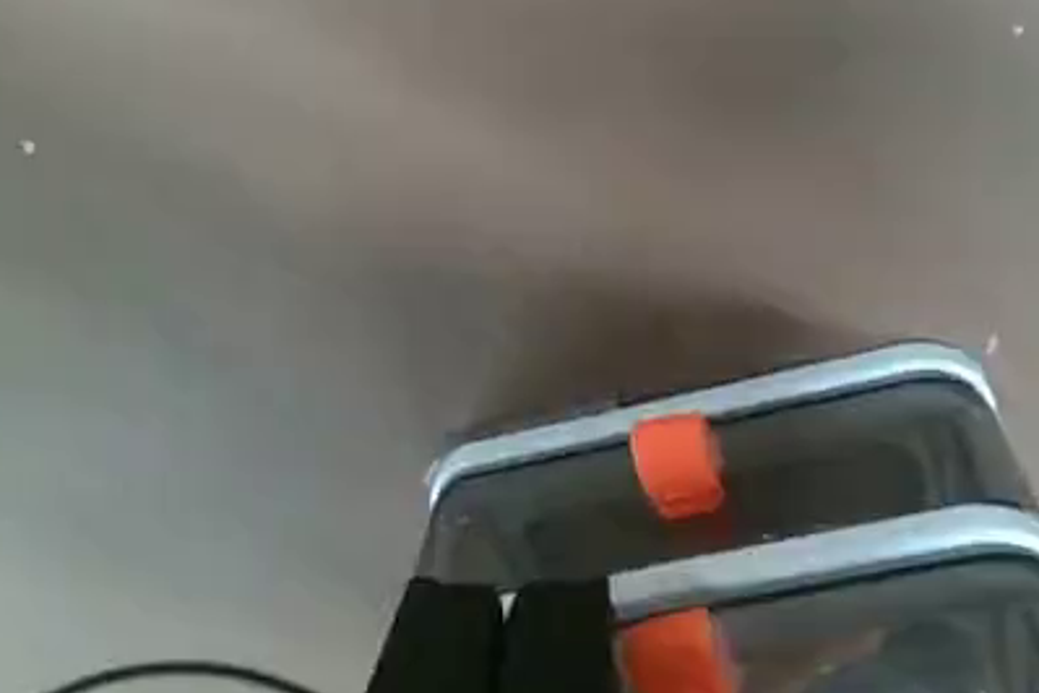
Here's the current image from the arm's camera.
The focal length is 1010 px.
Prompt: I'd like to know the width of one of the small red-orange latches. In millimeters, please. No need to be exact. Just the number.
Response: 16

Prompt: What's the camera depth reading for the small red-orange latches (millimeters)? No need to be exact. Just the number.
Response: 197

